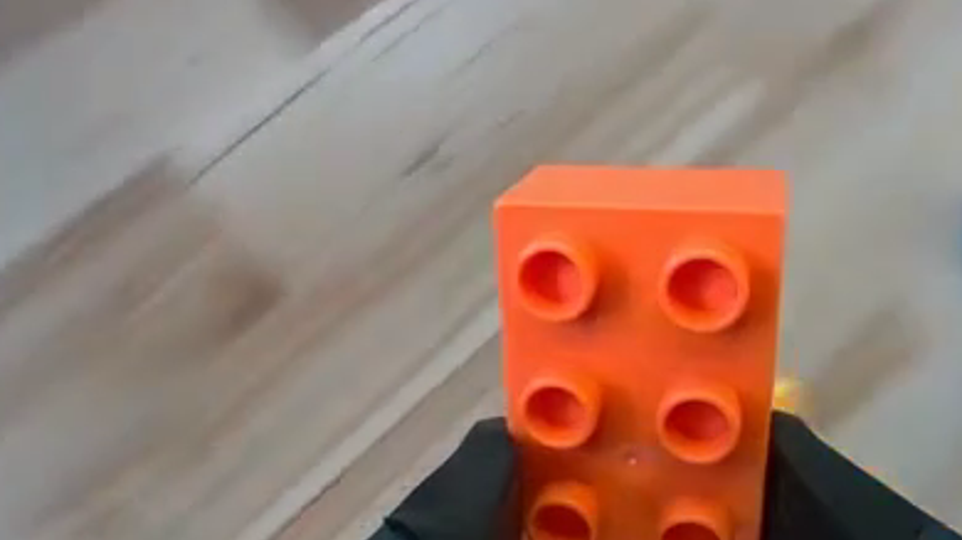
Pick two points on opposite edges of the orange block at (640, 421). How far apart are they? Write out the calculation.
True span ≈ 3.0 cm
Opposite edges: (509, 418), (768, 425)
Apparent span = sqrt((768 - 509)^2 + (425 - 418)^2) = 259 px
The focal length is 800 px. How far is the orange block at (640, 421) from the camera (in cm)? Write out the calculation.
Depth = focal length * true span / apparent span = 800 * 3.0 / 259 = 9.3 cm
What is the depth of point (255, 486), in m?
0.199
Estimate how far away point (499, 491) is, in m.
0.085
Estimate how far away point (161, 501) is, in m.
0.190
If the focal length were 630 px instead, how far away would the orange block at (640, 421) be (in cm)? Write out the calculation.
Depth = focal length * true span / apparent span = 630 * 3.0 / 259 = 7.3 cm
